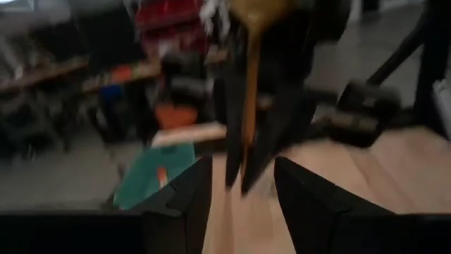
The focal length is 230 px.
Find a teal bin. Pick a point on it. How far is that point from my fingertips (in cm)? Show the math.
Where the fingertips would meet: pixel (248, 169), depth: about 11.0 cm
Teal bin: pixel (173, 157), depth: about 58.5 cm
Ahead = object depth - fingertip depth = 58.5 - 11.0 = 47.5 cm
Right of the fingertips: about -14.9 cm
Down from the fingertips: about 5.4 cm
Straight-line distance = sqrt(ahead^2 + right^2 + down^2) = sqrt(47.5^2 + (-14.9)^2 + 5.4^2) = 50.1 cm
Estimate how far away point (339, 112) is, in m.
0.176
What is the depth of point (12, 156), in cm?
317.4
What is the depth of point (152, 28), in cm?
351.5
